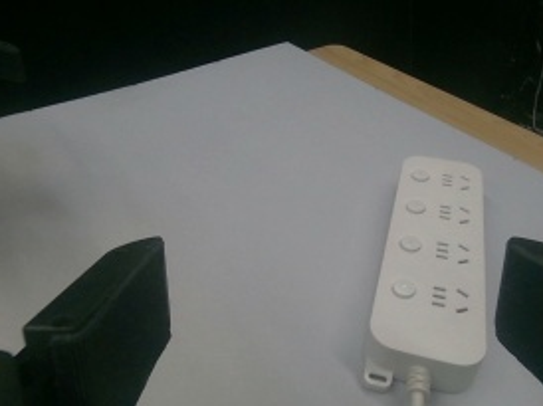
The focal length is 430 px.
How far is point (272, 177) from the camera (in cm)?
41.8
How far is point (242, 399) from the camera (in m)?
0.255
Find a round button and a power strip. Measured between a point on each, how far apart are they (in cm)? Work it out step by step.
Round button: pixel (403, 288), depth ≈ 27.4 cm
Power strip: pixel (427, 335), depth ≈ 25.0 cm
Difference across the image ≈ 2.6 cm
Depth difference = 27.4 − 25.0 = 2.4 cm
Distance = √(difference across the image² + depth difference²) = √(2.6² + 2.4²) = 3.5 cm
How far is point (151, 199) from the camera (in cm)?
39.2
